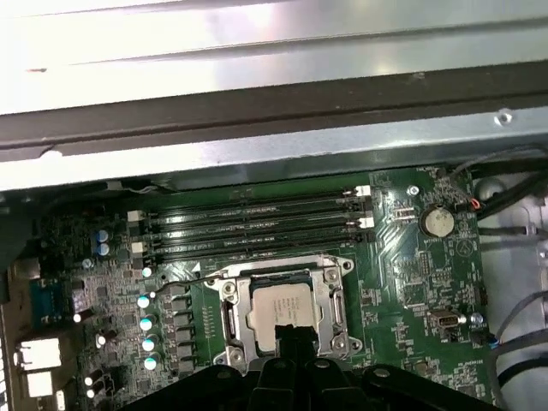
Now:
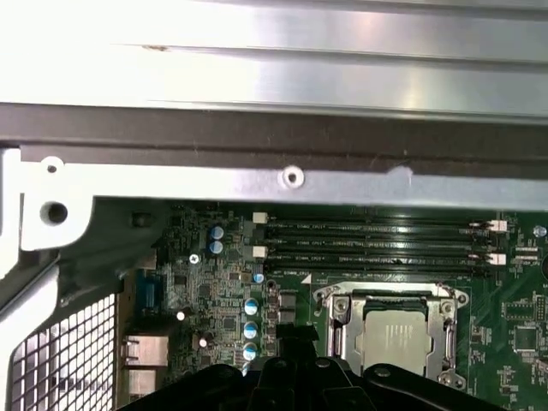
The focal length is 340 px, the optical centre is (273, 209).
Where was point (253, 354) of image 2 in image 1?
[151, 345]
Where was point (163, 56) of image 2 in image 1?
[42, 75]
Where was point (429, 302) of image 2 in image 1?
[312, 273]
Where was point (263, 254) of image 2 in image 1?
[141, 249]
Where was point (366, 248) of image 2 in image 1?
[248, 230]
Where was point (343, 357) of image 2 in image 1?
[238, 335]
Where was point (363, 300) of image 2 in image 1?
[248, 280]
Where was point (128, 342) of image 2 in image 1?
[21, 349]
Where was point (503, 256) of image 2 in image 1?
[371, 219]
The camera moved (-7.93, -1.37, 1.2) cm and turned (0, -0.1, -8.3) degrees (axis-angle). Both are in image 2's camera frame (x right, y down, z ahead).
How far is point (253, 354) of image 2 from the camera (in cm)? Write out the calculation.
Same point in image 1: (151, 345)
Lens distortion: small
Corrected for the turn = (151, 345) rotated by (0, 0.1, 8.3) degrees = (133, 326)
Disparity in x = 133 - 253 = -120 px
Pixels from centre = 133 - 273 = -140 px
Depth = (focal length · move right - pixels from centre · move ahead) / disparity = (340 · (-7.93) - (-140) · 1.2) / (-120) = (-2696.2 - (-168)) / (-120) = -2528.2 / (-120) = 21.1 cm
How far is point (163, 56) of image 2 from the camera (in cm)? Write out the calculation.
Same point in image 1: (42, 75)
Lens distortion: small
Corrected for the turn = (42, 75) rotated by (0, 0.1, 8.3) degrees = (65, 43)
Disparity in x = 65 - 163 = -98 px
Pixels from centre = 65 - 273 = -208 px
Depth = (focal length · move right - pixels from centre · move ahead) / disparity = (340 · (-7.93) - (-208) · 1.2) / (-98) = (-2696.2 - (-249.6)) / (-98) = -2446.6 / (-98) = 25.0 cm
